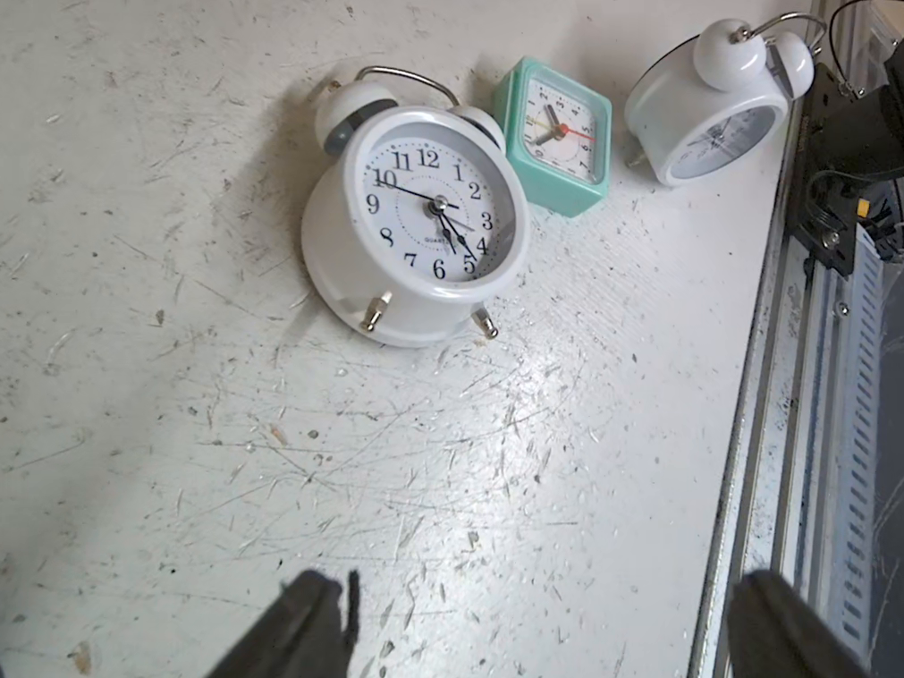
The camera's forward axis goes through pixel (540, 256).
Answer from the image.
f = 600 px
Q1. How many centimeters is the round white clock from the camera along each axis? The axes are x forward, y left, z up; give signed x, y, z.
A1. (23.6, 4.7, 1.9)

